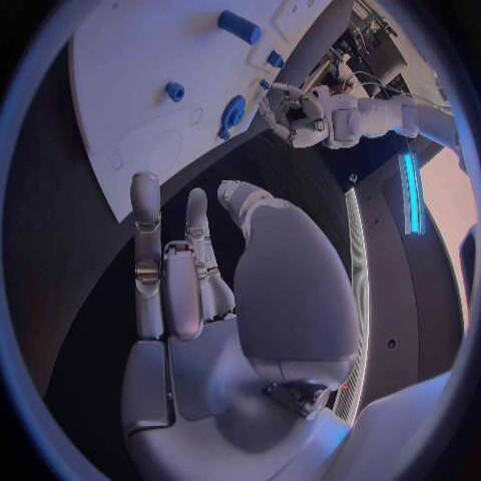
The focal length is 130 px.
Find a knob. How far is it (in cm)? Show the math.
Location: (232, 112)
Edges: (221, 138), (242, 96)
Size in pixels = √((242 − 221)² + (138 − 96)²) = 47 px
Real size ≈ 7.9 cm
Depth = focal length × real size ÷ size in pixels = 130 × 7.9 ÷ 47 = 21.9 cm
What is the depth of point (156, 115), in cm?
9.8
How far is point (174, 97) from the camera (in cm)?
8.0
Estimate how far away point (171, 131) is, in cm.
13.5
